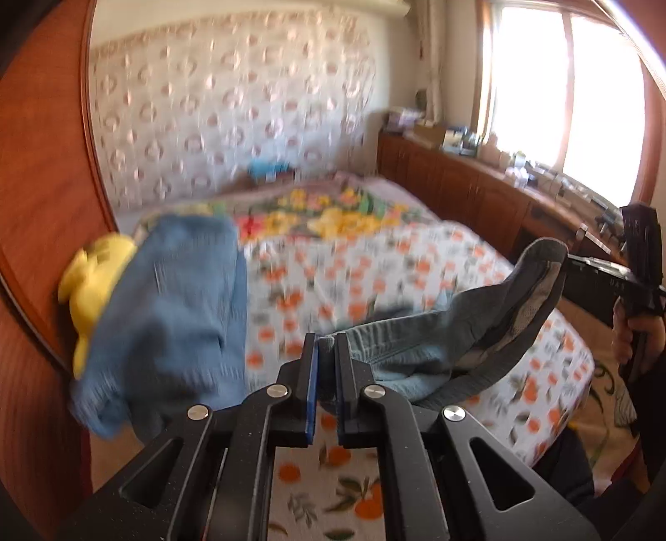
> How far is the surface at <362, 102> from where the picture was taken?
~1684 mm
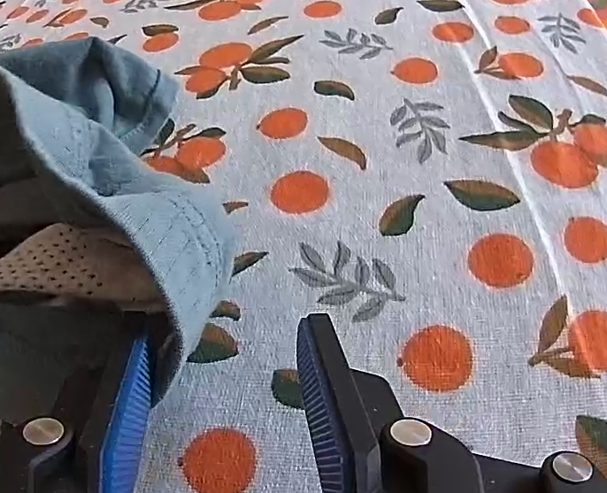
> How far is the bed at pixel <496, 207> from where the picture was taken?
~176 mm
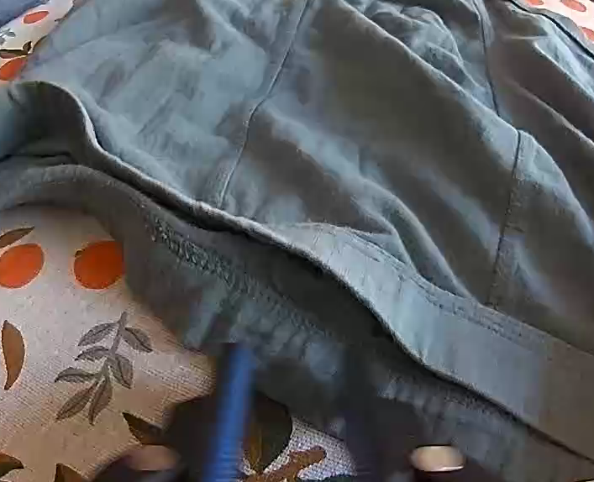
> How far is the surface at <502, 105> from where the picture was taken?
~195 mm
